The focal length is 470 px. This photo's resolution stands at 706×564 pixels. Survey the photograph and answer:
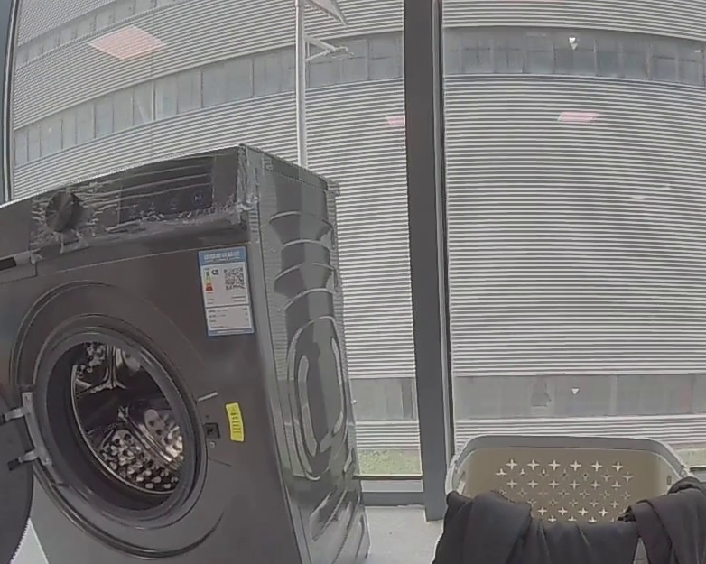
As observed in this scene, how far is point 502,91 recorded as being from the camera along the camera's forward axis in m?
1.13

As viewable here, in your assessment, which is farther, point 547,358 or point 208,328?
point 547,358

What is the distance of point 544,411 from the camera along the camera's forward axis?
115.1 cm

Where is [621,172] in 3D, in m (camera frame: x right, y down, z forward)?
(0.646, -0.303, 1.061)

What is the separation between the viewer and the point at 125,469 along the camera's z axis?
822 mm

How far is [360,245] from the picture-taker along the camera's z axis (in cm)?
123.6

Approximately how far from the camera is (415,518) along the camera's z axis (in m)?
1.13

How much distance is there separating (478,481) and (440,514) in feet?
1.29

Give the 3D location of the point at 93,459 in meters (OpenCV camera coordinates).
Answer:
(-0.487, 0.292, 0.794)

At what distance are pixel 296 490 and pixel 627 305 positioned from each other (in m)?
0.93

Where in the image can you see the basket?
[568, 476]

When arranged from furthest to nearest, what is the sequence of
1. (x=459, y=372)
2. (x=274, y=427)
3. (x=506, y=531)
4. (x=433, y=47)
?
(x=459, y=372)
(x=433, y=47)
(x=274, y=427)
(x=506, y=531)

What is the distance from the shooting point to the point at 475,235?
3.839ft

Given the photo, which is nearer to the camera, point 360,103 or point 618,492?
point 618,492

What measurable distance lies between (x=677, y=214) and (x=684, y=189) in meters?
0.07

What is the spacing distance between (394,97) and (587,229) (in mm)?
584

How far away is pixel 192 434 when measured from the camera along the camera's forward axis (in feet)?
2.15

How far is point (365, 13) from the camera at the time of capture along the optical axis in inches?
47.31
